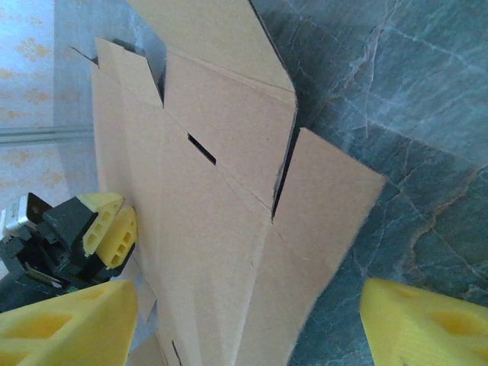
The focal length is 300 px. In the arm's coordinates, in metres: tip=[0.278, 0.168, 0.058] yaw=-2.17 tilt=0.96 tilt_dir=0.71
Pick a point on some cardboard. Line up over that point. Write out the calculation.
Cardboard: at (236, 276)
Where the gripper would land: (324, 259)
Offset right in the image ≈ -0.059 m
Offset up in the image ≈ -0.036 m
Image right, in the arm's axes = (cos(yaw), sin(yaw)) = (cos(-2.17), sin(-2.17)) = (-0.564, -0.826)
Image up, in the arm's axes = (-sin(yaw), cos(yaw)) = (0.826, -0.564)
Move = offset right · image right + offset up · image up = -0.059 · (-0.564, -0.826) + (-0.036) · (0.826, -0.564) = (0.004, 0.069) m
Target = tip + move = (0.278, 0.168) + (0.004, 0.069) = (0.282, 0.237) m
Distance to move = √(0.004² + 0.069²) = 0.069 m
Lined up already (within 0.02 m)? 0.069 ≥ 0.02, so no
